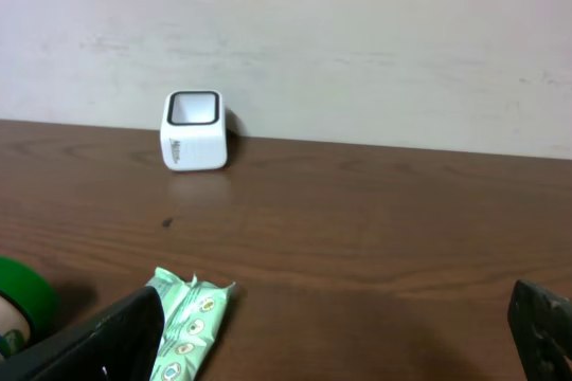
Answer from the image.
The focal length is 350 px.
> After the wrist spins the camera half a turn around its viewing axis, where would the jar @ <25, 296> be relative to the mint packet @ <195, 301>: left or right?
Right
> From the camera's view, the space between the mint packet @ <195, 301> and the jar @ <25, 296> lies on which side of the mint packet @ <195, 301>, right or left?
Left
